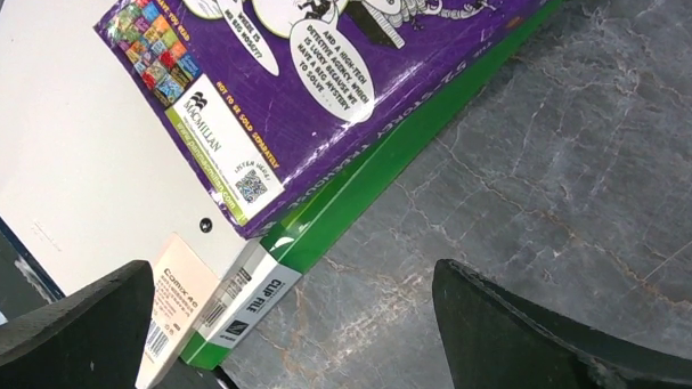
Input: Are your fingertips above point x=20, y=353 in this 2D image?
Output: Yes.
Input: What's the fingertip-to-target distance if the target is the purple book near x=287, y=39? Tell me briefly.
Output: The purple book near x=287, y=39 is located 11cm from the end effector's fingertips.
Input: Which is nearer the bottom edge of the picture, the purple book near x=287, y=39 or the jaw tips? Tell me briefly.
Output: The jaw tips are nearer the bottom of the picture than the purple book near x=287, y=39.
